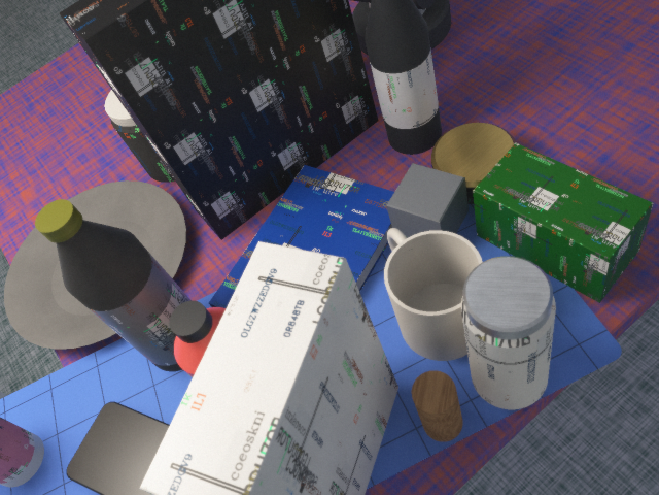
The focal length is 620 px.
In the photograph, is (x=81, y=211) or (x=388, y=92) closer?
(x=388, y=92)

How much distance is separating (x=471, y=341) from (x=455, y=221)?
0.614 feet

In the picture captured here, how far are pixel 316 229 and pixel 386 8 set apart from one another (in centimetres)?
21.8

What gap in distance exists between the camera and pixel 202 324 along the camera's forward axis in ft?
1.53

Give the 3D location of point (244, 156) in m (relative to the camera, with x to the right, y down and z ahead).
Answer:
(-0.086, -0.092, 0.628)

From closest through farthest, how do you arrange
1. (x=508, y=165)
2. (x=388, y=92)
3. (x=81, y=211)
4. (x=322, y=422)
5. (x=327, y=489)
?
1. (x=322, y=422)
2. (x=327, y=489)
3. (x=508, y=165)
4. (x=388, y=92)
5. (x=81, y=211)

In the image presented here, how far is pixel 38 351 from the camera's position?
5.331 feet

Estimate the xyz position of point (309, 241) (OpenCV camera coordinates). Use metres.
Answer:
(-0.020, -0.006, 0.625)

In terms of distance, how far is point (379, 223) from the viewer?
0.62 m

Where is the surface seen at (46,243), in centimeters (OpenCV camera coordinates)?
(-33.0, -0.4, 72.6)

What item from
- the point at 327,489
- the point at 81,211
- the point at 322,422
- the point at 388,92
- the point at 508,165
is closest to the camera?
the point at 322,422

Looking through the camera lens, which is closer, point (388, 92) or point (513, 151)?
point (513, 151)

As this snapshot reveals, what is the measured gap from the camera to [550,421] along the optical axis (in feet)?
4.01

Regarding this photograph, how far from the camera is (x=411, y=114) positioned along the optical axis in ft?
2.08

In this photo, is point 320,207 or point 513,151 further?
point 320,207

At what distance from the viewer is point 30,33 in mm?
2537

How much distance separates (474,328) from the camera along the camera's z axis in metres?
0.41

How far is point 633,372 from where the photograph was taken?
4.046 ft

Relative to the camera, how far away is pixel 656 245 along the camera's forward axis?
21.81 inches

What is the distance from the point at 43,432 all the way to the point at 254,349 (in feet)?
1.19

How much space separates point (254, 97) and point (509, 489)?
92.7 centimetres

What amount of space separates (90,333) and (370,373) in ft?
1.07

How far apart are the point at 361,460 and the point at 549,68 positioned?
485 millimetres
